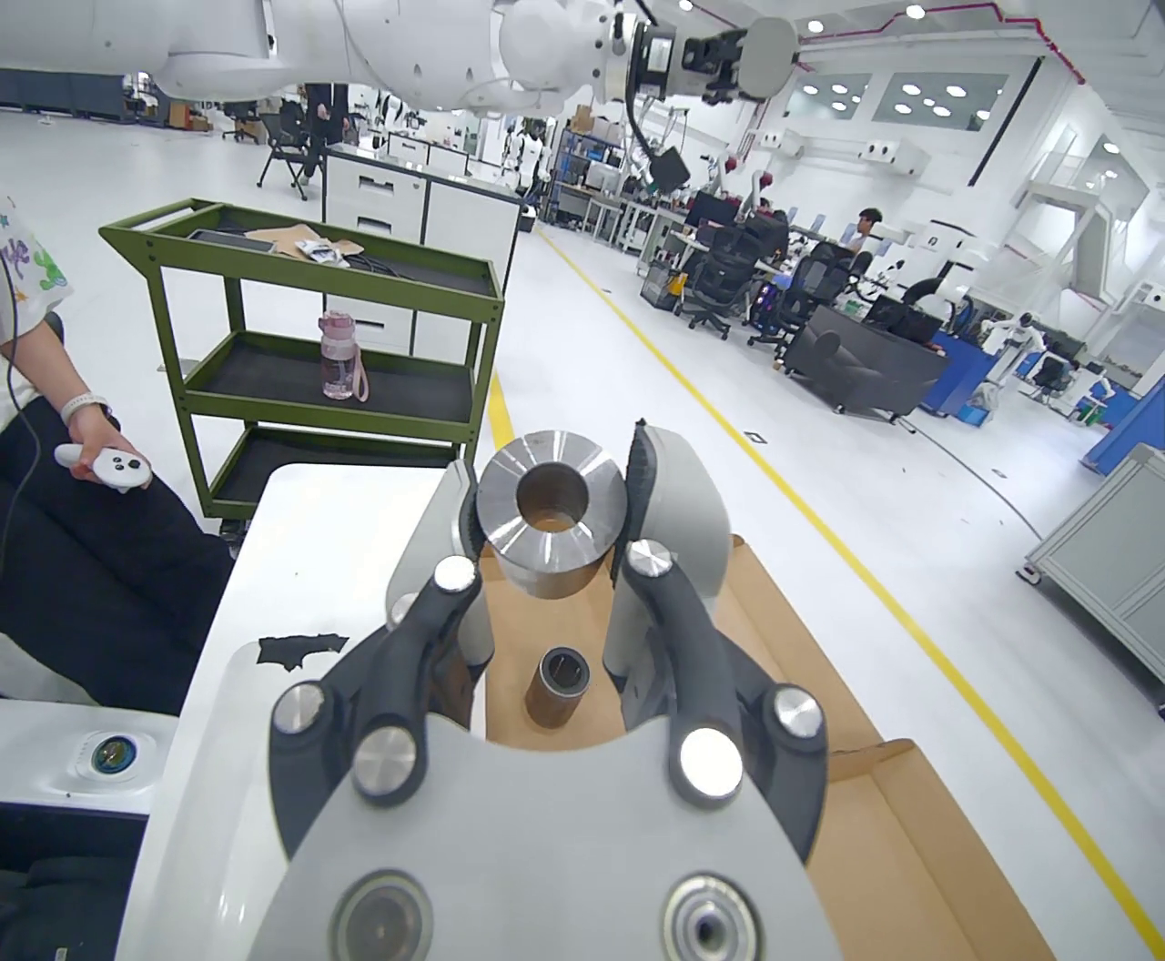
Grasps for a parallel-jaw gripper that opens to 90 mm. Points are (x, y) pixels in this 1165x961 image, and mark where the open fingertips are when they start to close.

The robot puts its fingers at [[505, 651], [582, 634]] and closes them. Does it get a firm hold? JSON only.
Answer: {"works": false, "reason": "misses"}

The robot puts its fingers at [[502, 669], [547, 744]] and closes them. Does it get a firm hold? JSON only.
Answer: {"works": false, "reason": "slips"}

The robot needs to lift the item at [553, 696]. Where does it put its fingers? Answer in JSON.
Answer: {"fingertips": [[526, 668], [591, 703]]}

